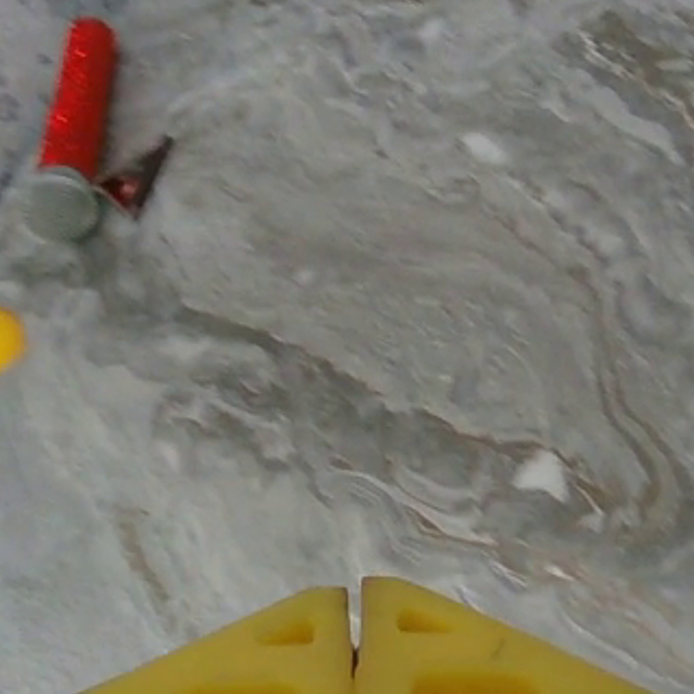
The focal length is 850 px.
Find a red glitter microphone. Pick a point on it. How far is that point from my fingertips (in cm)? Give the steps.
Where the fingertips would meet: at (354, 629), depth ≈ 9.3 cm
Red glitter microphone: at (64, 199), depth ≈ 57.0 cm
Forward = object depth - fingertip depth = 57.0 - 9.3 = 47.7 cm
Right of the fingertips ≈ -18.9 cm
Down from the fingertips ≈ -10.9 cm
Distance = √(forward² + right² + down²) = √(47.7² + (-18.9)² + (-10.9)²) = 52.5 cm
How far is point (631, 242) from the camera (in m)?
0.357
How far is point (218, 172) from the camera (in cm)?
54.5
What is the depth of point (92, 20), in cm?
69.4
